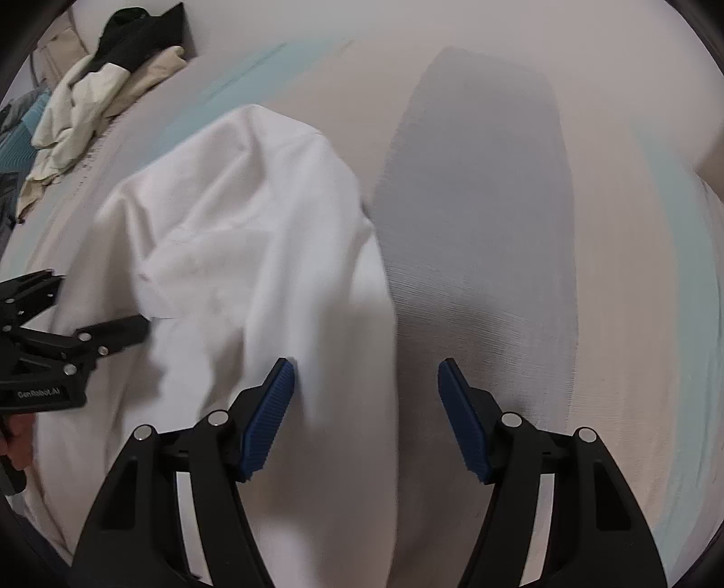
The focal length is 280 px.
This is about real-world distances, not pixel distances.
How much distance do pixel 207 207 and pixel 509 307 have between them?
0.614 ft

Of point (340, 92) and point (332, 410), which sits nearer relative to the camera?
point (332, 410)

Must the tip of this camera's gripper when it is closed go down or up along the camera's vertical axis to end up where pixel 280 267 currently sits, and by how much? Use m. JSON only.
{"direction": "up", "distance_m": 0.050}

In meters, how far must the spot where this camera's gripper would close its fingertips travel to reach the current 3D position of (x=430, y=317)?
0.04

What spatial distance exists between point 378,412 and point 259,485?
0.225ft

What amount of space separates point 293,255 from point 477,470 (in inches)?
4.59

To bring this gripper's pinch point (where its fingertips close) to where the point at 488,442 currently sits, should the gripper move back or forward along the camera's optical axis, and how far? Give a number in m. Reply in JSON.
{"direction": "back", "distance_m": 0.061}

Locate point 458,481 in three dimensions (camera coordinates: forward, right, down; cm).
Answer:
(10.7, 4.1, 8.7)

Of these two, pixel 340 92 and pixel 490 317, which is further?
pixel 340 92

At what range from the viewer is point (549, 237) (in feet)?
0.51

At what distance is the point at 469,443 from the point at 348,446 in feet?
0.19

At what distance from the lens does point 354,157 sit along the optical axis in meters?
0.18

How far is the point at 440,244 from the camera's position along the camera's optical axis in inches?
6.17

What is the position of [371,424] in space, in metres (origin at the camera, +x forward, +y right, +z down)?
(0.116, 0.000, 0.057)

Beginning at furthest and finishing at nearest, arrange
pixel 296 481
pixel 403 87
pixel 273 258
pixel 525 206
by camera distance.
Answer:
1. pixel 403 87
2. pixel 525 206
3. pixel 273 258
4. pixel 296 481

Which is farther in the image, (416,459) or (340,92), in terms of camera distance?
(340,92)

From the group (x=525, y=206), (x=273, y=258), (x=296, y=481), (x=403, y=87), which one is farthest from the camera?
(x=403, y=87)

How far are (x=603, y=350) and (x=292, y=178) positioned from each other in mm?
212

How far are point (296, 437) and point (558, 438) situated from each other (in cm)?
10.4

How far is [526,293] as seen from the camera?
0.471ft

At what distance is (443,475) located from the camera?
0.11 m

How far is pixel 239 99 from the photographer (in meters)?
0.24

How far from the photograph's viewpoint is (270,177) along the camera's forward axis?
152mm

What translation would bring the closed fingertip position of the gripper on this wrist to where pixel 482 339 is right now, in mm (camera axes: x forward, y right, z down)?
(6, 56, -15)

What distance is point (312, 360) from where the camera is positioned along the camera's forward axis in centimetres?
11.7

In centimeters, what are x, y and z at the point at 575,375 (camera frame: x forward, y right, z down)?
(12.4, 11.6, 4.5)

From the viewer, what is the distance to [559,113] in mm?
209
